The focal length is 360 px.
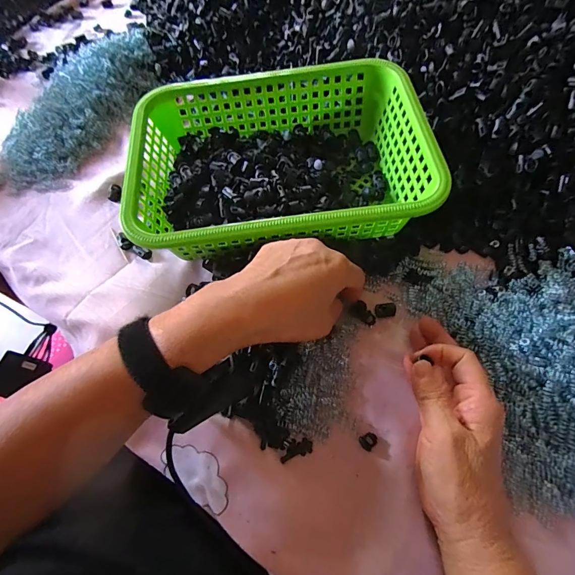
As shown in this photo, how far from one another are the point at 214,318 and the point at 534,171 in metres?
0.35

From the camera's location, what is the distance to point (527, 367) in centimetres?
30.5

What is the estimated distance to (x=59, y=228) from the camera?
16.96 inches

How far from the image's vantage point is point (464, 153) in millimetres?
375

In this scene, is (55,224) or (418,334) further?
(55,224)

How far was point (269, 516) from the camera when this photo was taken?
28.0 centimetres

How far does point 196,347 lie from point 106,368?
56 mm

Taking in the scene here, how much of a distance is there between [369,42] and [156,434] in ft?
1.58

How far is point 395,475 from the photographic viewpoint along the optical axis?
0.29 m

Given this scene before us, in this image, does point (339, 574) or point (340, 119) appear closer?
point (339, 574)

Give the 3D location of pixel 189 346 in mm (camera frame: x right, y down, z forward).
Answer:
(-61, 37, 222)

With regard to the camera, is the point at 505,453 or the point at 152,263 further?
the point at 152,263

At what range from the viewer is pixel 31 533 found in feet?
1.01

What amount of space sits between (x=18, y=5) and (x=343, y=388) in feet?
2.83

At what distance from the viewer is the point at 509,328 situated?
12.70 inches

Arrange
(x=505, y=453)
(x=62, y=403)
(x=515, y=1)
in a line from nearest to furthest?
(x=62, y=403) < (x=505, y=453) < (x=515, y=1)

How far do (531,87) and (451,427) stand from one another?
0.34 metres

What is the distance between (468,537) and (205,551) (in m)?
0.21

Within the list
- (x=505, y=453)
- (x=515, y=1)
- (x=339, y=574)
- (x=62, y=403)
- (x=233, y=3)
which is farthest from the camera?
(x=233, y=3)

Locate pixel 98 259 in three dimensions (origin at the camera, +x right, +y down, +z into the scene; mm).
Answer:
(-213, -32, 405)

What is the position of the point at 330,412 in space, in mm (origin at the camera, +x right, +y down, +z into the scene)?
(37, 109, 316)

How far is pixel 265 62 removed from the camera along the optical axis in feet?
1.67

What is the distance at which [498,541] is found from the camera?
0.726 feet
